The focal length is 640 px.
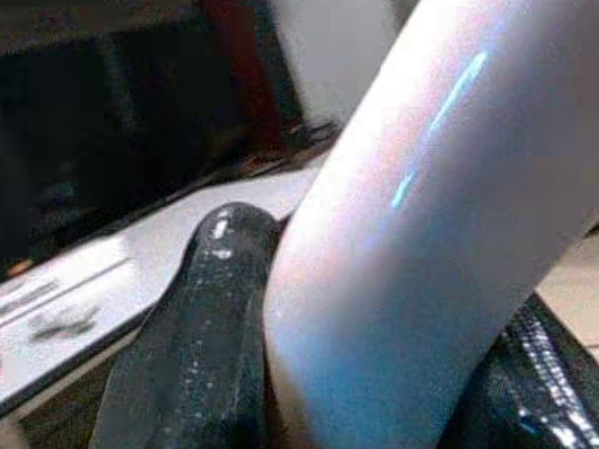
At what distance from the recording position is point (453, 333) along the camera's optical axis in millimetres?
62

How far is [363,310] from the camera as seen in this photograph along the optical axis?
0.06 meters

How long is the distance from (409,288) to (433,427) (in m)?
0.02

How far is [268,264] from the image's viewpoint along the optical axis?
79 millimetres

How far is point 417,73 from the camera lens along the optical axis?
61 millimetres

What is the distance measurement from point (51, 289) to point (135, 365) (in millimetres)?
1294

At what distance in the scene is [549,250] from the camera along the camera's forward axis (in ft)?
0.20

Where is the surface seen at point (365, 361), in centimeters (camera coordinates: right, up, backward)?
(0.6, -1.3, -6.3)

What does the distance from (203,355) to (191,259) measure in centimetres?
2.1

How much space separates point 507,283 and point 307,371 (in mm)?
21

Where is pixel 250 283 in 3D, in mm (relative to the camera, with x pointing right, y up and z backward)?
(-6, -7, -74)

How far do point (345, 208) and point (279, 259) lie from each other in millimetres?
11

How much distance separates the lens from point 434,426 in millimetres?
66

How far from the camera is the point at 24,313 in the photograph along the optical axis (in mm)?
1209

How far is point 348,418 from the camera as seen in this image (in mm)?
65

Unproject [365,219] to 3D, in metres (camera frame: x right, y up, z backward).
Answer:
(0.006, 0.001, -0.062)

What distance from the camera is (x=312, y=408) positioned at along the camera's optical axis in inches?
2.61
